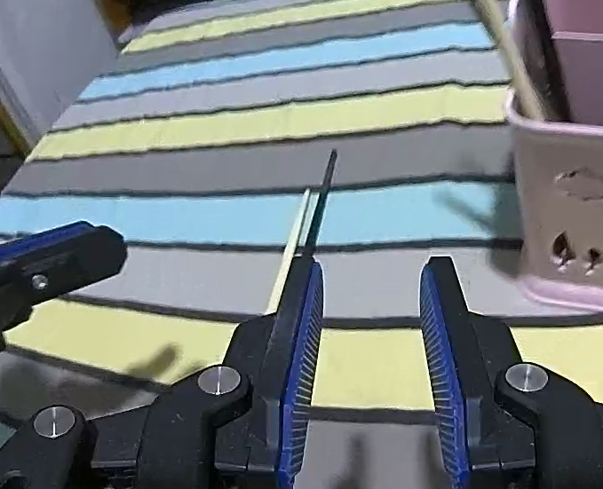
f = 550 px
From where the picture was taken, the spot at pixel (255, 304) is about 31.5 cm away.
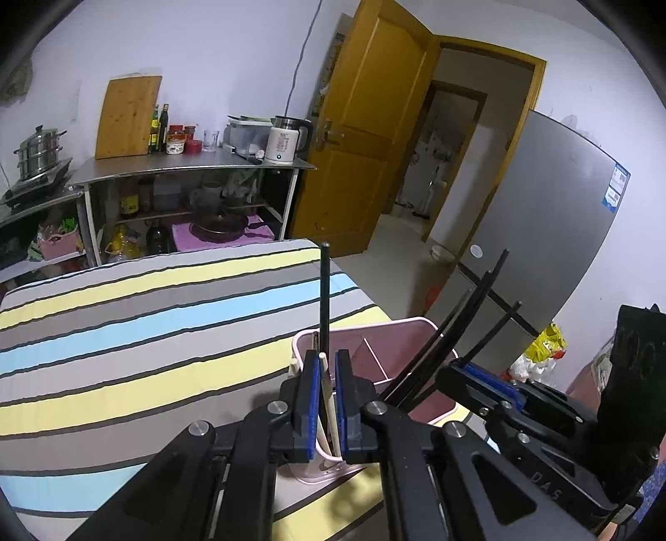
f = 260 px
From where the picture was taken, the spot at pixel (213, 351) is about 30.3 cm away.
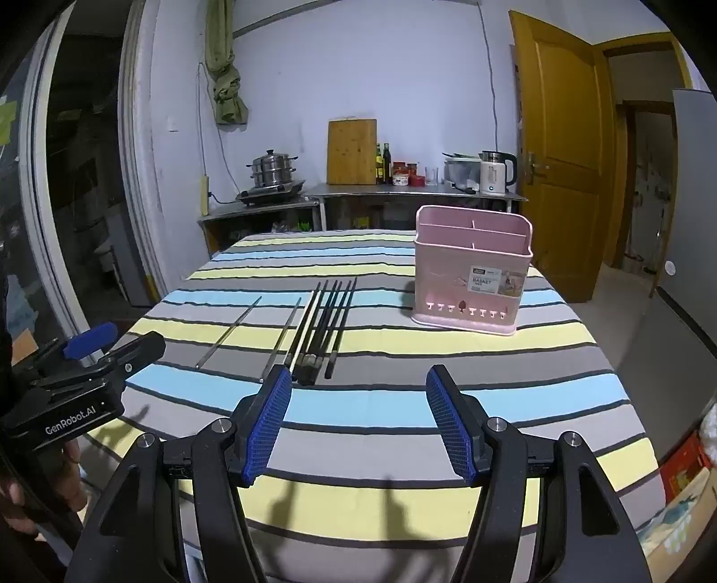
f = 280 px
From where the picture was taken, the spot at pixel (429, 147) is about 152.9 cm away.
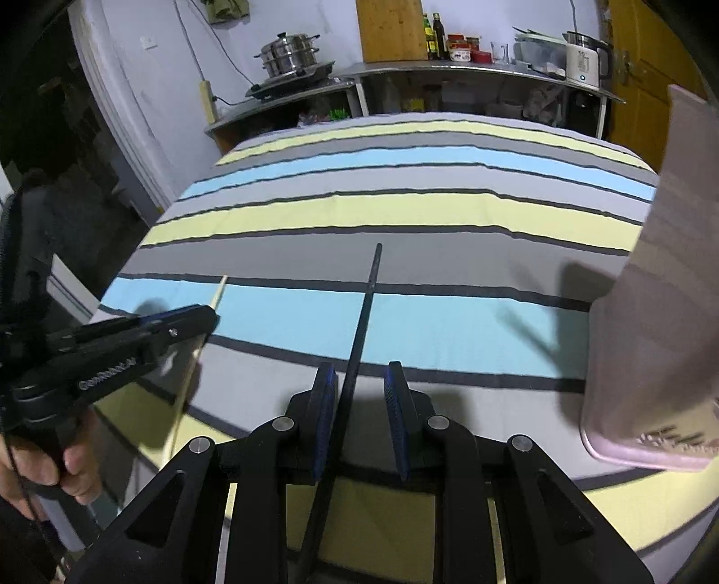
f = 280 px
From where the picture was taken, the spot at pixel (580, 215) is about 16.5 cm away.
